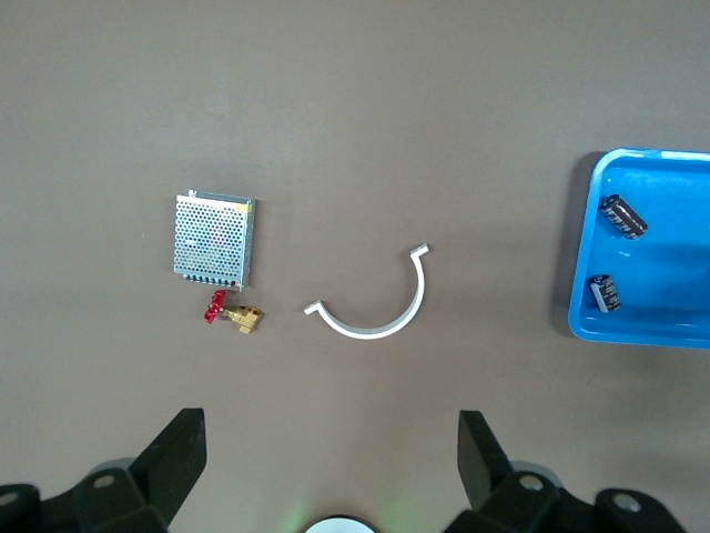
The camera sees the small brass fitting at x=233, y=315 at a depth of 628 mm.
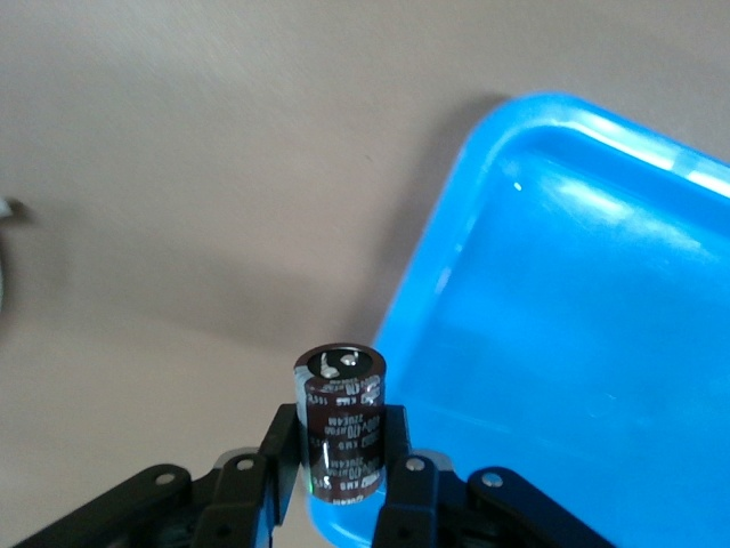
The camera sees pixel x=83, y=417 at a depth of 270 mm.
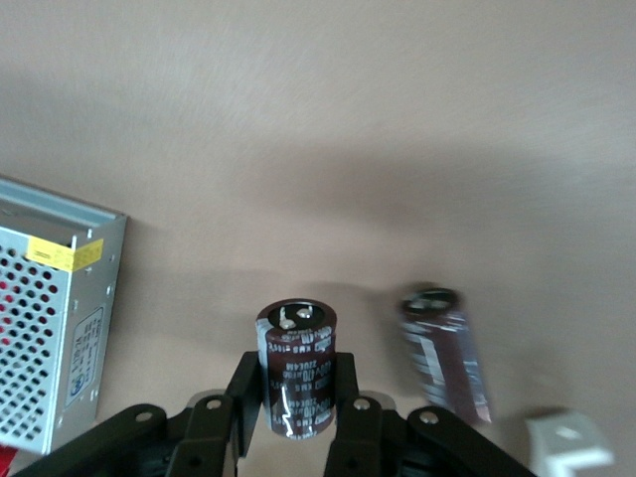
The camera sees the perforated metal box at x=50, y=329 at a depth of 163 mm.
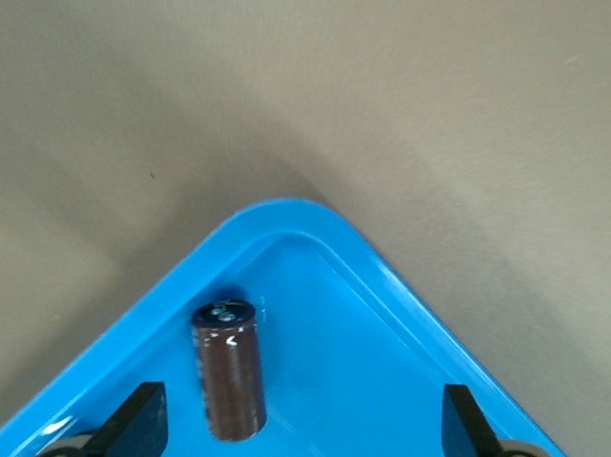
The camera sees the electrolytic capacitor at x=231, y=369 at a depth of 205 mm.
